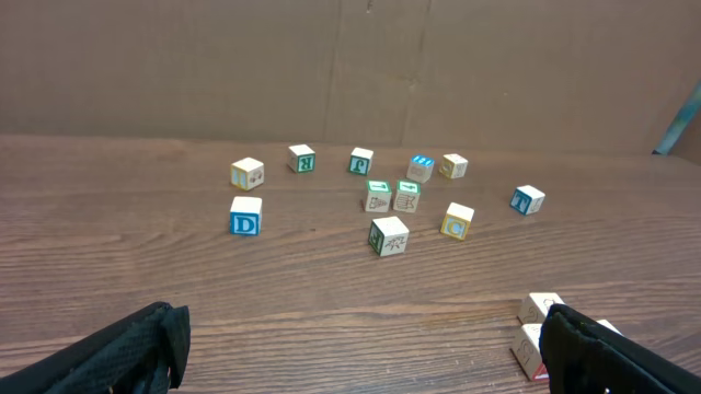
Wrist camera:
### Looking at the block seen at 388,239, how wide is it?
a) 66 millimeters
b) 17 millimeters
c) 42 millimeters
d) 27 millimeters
c) 42 millimeters

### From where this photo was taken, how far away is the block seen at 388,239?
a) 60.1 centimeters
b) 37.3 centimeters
b) 37.3 centimeters

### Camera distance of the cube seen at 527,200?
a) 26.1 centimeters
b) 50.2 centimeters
b) 50.2 centimeters

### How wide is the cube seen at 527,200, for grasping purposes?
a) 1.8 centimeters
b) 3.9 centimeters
b) 3.9 centimeters

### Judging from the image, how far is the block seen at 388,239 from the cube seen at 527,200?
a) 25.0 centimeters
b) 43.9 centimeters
a) 25.0 centimeters

